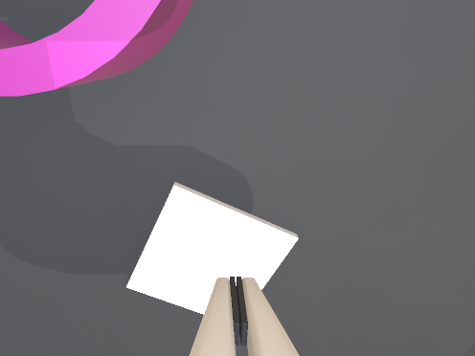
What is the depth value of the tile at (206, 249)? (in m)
0.138

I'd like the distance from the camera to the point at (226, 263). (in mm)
142

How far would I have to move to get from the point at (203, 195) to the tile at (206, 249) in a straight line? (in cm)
2.7

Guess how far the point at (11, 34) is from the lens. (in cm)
9.6

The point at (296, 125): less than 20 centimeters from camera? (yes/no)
yes

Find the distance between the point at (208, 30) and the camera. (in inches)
4.2

